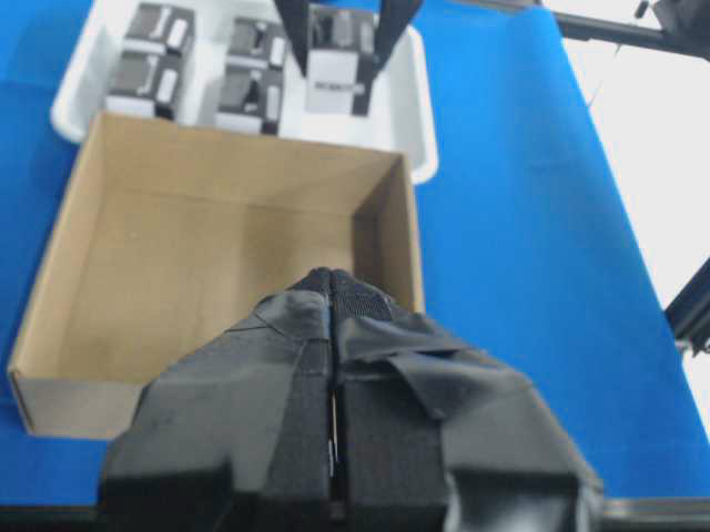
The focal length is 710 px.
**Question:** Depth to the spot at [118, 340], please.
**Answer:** 45.5 centimetres or so.

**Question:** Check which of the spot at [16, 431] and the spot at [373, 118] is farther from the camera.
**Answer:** The spot at [373, 118] sits farther back.

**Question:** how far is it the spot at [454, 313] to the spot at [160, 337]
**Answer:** About 21.1 centimetres apart.

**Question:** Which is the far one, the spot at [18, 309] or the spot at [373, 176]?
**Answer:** The spot at [373, 176] is more distant.

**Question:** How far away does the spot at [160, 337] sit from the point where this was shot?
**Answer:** That's 46.2 centimetres.

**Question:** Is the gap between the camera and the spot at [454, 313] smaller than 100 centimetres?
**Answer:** Yes.

